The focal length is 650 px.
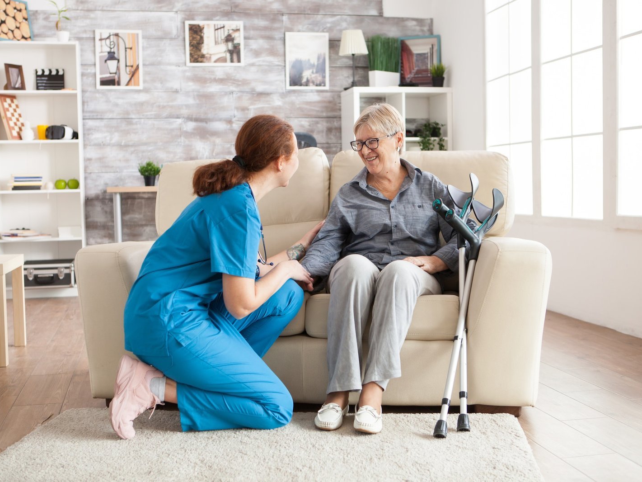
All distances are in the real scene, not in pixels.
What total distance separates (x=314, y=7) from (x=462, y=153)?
10.5ft

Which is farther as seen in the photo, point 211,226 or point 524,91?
point 524,91

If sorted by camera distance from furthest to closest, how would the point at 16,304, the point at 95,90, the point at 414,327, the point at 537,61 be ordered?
the point at 95,90 → the point at 537,61 → the point at 16,304 → the point at 414,327

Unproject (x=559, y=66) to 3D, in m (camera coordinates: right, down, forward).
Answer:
(1.46, -1.07, 4.03)

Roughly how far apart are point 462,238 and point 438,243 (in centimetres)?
25

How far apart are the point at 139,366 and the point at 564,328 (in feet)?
8.11

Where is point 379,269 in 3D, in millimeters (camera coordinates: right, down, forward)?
(210, 102, 2345)

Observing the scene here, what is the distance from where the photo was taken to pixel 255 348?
220 cm

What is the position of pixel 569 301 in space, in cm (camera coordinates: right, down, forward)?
(150, 37, 396)

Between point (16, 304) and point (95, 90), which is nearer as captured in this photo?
point (16, 304)

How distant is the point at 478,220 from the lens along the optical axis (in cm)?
224

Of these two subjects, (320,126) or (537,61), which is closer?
(537,61)

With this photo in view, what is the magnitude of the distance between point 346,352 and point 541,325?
2.22 ft

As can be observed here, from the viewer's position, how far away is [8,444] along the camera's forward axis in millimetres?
1985

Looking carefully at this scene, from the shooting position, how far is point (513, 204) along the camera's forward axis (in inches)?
103

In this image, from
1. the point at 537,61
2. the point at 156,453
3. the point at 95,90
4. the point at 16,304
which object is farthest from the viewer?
the point at 95,90

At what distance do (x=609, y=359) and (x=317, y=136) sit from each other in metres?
3.25

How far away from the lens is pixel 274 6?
17.8ft

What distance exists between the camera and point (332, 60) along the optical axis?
5.53m

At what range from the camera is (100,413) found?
2226mm

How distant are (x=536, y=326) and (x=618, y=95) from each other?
6.08 ft

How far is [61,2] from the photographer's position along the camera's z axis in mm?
5151

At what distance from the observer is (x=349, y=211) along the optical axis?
8.20ft
